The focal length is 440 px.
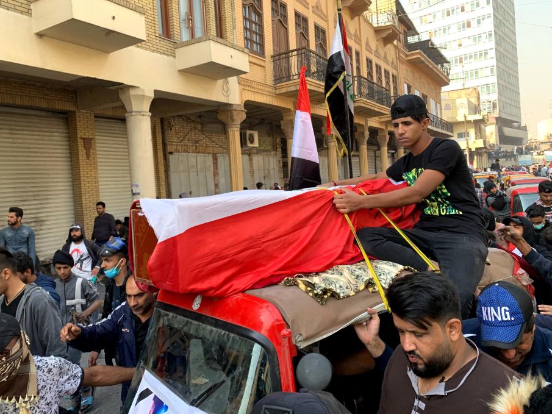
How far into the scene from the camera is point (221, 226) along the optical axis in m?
2.25

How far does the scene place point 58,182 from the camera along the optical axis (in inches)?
465

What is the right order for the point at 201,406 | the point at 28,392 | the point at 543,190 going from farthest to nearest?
the point at 543,190 > the point at 28,392 > the point at 201,406

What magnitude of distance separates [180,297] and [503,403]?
1.69 m

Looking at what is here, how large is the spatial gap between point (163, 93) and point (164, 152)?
339 centimetres

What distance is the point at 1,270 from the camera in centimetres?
346

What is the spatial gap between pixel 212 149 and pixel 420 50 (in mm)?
21636

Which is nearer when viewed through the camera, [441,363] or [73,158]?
[441,363]

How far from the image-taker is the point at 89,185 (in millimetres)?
12099

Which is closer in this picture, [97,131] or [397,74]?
[97,131]

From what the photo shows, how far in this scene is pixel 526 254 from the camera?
3598 millimetres

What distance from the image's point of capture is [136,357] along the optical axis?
3183 mm

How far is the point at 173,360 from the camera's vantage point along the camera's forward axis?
2387 mm

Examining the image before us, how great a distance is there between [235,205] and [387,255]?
3.25 ft

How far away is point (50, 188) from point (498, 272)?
11.4 metres

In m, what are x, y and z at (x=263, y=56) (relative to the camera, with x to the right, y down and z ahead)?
(-0.45, -5.21, 15.37)

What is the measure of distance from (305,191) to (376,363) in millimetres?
1027

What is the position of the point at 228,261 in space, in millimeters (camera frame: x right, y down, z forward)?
(-238, 275, 2217)

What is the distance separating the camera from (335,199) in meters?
2.65

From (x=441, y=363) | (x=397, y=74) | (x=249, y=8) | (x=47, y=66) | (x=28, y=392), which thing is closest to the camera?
(x=441, y=363)

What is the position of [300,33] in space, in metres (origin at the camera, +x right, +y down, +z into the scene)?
(0.98, -6.98, 17.84)

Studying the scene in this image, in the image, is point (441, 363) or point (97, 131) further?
point (97, 131)

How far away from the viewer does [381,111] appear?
21483mm
